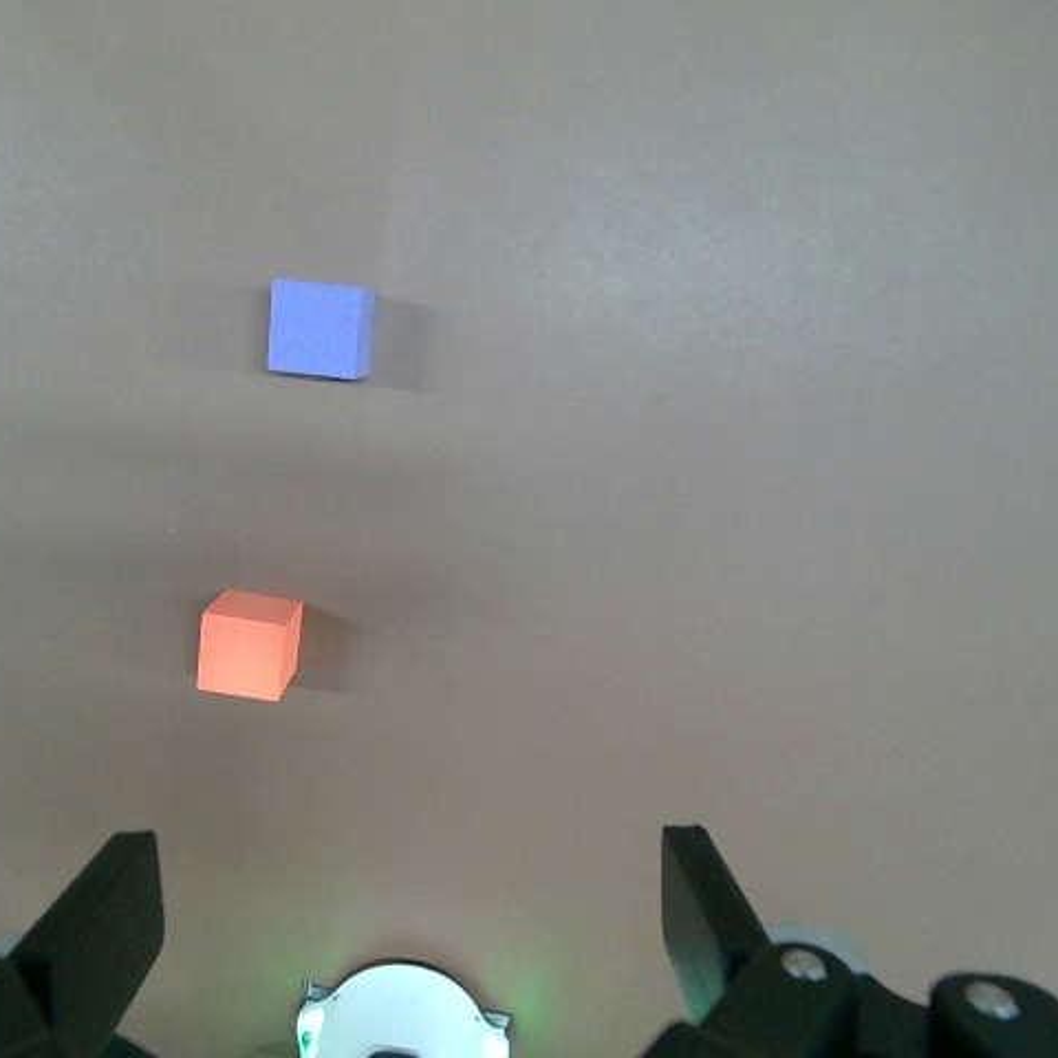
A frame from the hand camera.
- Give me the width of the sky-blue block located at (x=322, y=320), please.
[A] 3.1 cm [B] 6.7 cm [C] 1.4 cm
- [B] 6.7 cm
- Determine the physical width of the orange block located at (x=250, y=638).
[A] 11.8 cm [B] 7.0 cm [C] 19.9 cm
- [B] 7.0 cm
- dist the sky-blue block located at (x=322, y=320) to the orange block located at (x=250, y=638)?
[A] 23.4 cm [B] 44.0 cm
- [A] 23.4 cm
